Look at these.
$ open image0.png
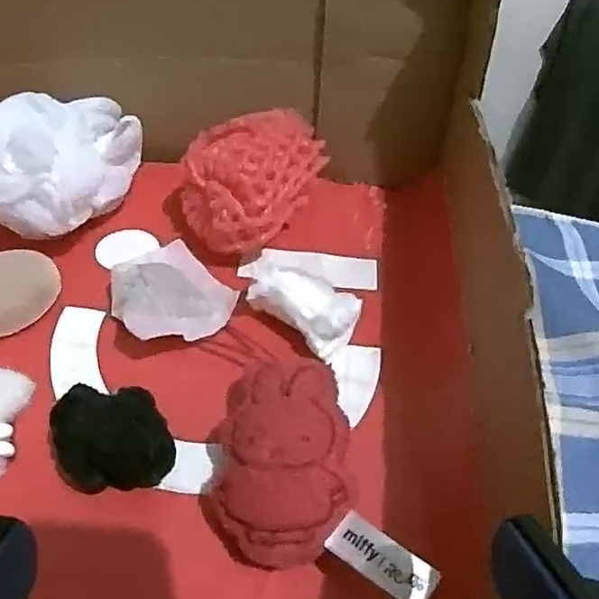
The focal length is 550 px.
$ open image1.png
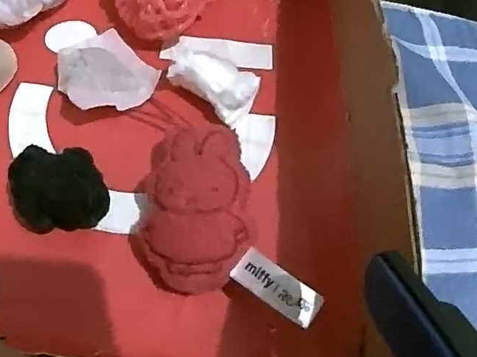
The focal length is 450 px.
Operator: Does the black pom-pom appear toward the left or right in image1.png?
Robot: Left.
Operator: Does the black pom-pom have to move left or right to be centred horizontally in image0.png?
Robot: Right.
